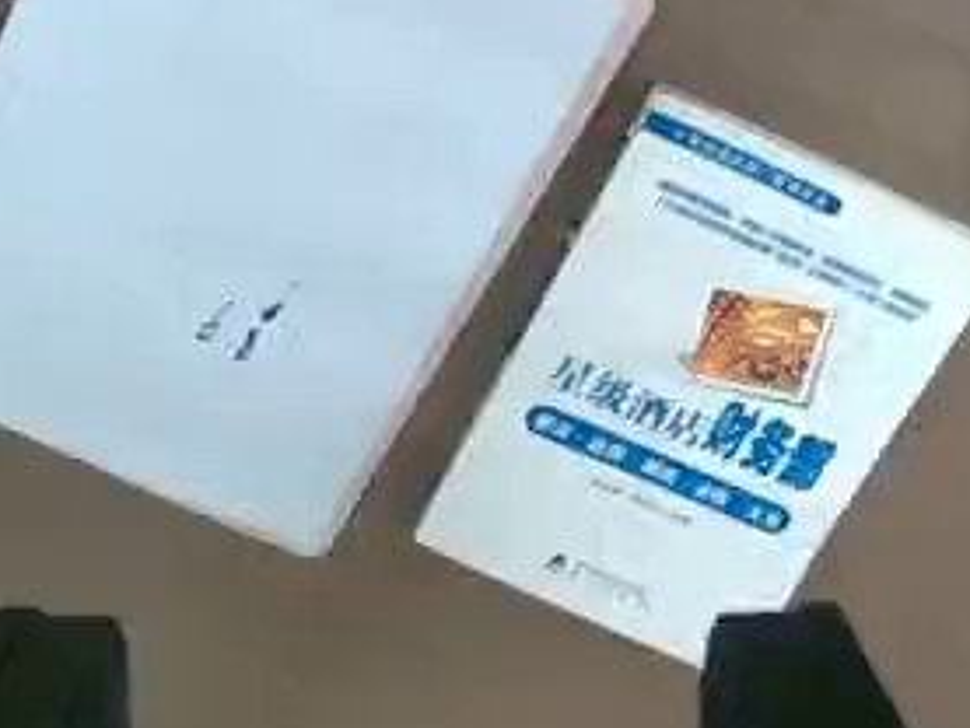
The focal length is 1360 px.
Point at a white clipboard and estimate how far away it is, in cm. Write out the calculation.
Position in the image: (295, 71)
Endpoints: (1, 36), (477, 297)
Size in the image = √((477 - 1)² + (297 - 36)²) = 543 px
Physical size ≈ 22.4 cm
Distance from the camera = focal length × physical size / size in the image = 1360 × 22.4 / 543 = 56.1 cm
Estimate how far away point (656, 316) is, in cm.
58.4
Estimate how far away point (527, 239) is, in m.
0.583
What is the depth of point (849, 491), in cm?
61.7
